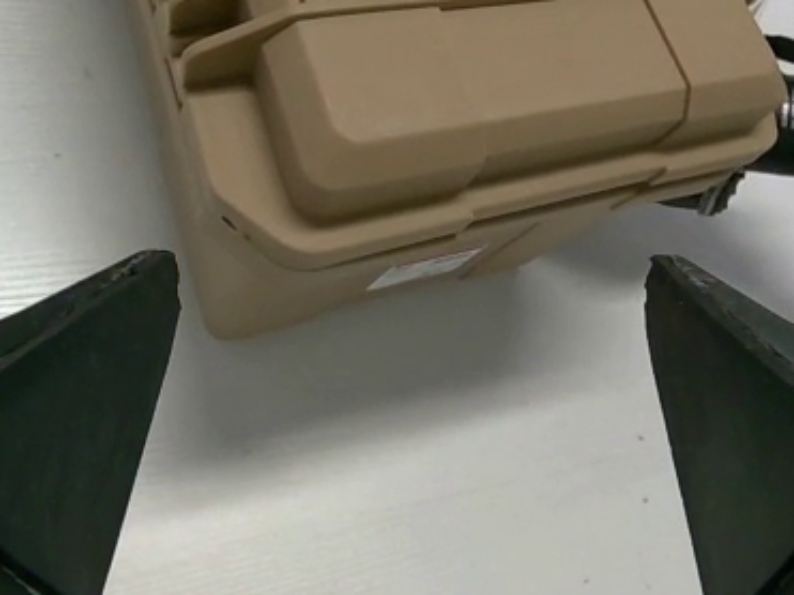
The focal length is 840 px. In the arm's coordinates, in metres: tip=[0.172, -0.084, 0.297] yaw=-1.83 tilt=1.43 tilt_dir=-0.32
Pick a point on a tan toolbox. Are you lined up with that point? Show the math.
Tan toolbox: at (441, 50)
Where the gripper would land if it went straight down: (154, 505)
Error right in the image ≈ 0.038 m
Error up in the image ≈ 0.111 m
Image right, in the arm's axes = (cos(yaw), sin(yaw)) = (cos(-1.83), sin(-1.83)) = (-0.256, -0.967)
Image up, in the arm's axes = (-sin(yaw), cos(yaw)) = (0.967, -0.256)
Move = error right · image right + error up · image up = 0.038 · (-0.256, -0.967) + 0.111 · (0.967, -0.256) = (0.098, -0.065) m
Target = tip + move = (0.172, -0.084) + (0.098, -0.065) = (0.270, -0.149) m
Length of the move = √(0.098² + (-0.065)²) = 0.118 m
Lined up (within 0.02 m)? 0.118 ≥ 0.02, so no
